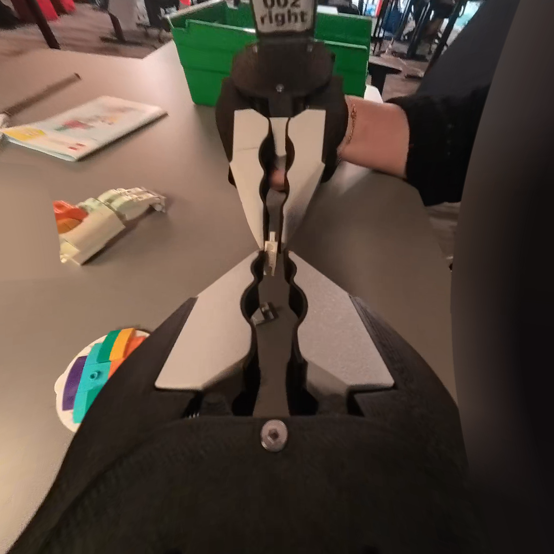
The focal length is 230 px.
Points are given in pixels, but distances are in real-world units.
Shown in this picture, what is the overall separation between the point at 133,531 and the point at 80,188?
0.328 m

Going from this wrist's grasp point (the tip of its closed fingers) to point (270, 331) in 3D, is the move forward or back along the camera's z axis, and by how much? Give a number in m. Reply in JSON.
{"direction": "forward", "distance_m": 0.029}

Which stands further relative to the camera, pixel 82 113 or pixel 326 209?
pixel 82 113

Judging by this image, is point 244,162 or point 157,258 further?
point 157,258

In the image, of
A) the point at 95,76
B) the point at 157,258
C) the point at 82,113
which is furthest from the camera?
the point at 95,76

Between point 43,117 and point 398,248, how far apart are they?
0.524 meters

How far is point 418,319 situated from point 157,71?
25.89 inches

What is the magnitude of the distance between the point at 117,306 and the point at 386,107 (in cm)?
34.5

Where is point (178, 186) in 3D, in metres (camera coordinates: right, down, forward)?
(-0.116, -0.107, 0.275)

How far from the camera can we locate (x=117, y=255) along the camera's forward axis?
0.212 meters

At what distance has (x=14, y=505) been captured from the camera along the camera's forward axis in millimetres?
119

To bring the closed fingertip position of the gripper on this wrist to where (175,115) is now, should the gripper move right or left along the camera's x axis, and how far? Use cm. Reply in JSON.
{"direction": "left", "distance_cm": 16.5}

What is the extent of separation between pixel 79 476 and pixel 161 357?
0.029 metres

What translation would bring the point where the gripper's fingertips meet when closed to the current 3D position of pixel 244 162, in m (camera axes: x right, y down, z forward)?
(-0.022, -0.061, 0.003)

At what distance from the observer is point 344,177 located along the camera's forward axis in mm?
308

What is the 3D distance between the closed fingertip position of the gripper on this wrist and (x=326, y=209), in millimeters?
144

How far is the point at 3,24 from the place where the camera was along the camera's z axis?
10.317 feet

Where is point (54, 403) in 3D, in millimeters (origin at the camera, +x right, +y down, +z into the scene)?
(-139, 79, 145)

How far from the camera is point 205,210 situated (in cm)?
25.4

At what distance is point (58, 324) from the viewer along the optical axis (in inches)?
6.81

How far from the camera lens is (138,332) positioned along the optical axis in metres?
0.170

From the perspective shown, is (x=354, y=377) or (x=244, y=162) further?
(x=244, y=162)

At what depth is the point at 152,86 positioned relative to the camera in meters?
0.437

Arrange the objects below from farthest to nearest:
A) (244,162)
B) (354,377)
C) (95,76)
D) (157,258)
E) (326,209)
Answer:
(95,76) > (326,209) > (157,258) > (244,162) > (354,377)

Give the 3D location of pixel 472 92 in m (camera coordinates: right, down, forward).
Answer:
(0.227, -0.214, 0.270)

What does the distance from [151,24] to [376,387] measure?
17.285 ft

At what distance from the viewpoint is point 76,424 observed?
0.136 metres
